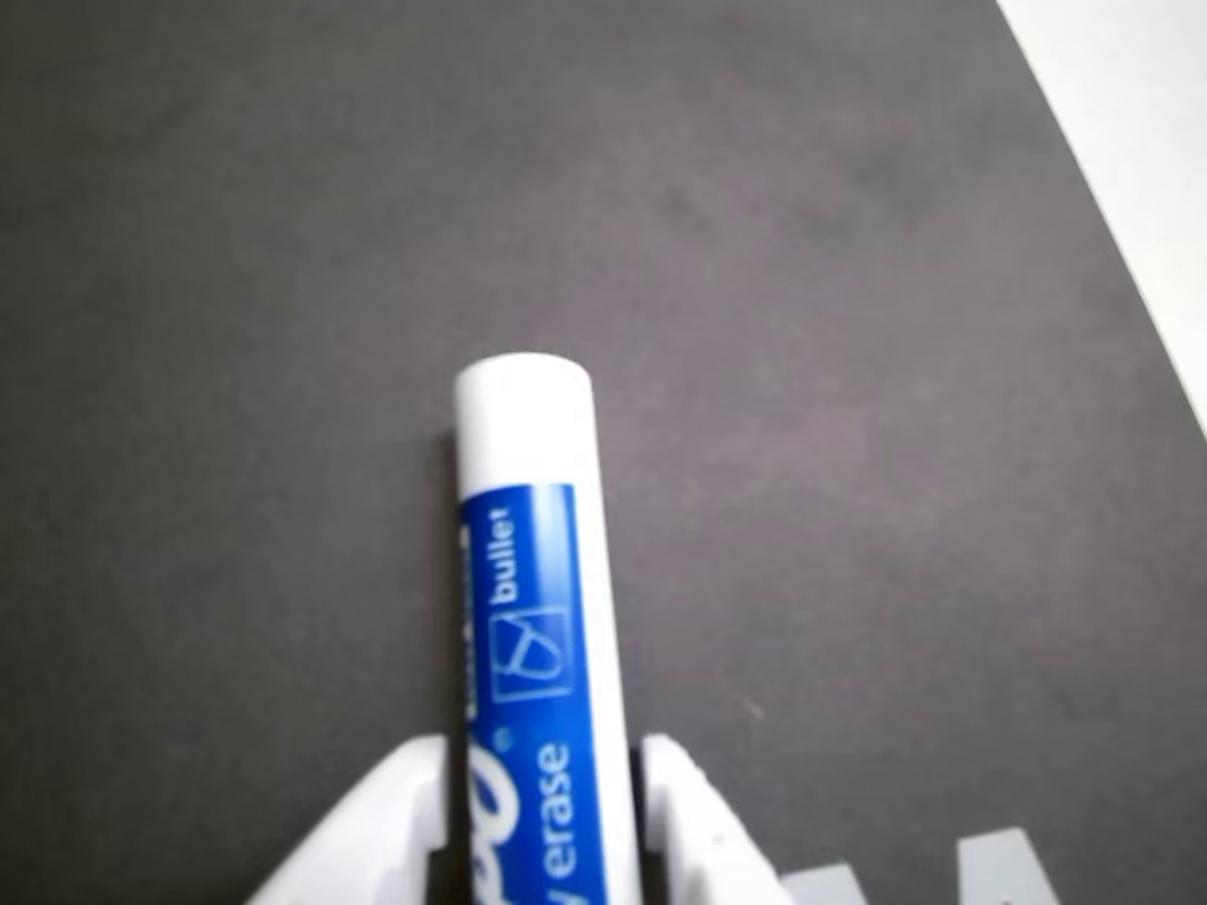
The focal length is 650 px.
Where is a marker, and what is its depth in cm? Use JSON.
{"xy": [551, 787], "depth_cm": 6.4}
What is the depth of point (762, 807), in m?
0.08
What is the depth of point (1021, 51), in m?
0.11
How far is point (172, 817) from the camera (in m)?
0.07
